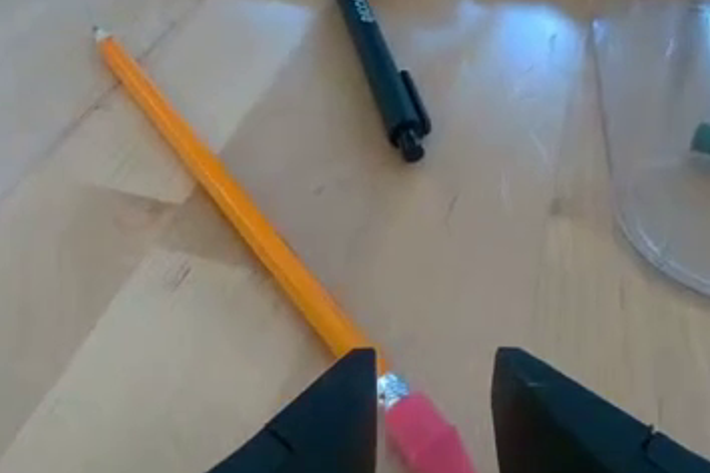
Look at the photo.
When passing the black pen at (x=370, y=41) over to the orange pencil at (x=229, y=211), does the object travel leftward in the photo?
yes
After a horizontal flip of the picture, which one should I tell a viewer is the rightmost, the black pen at (x=370, y=41) or the orange pencil at (x=229, y=211)?
the orange pencil
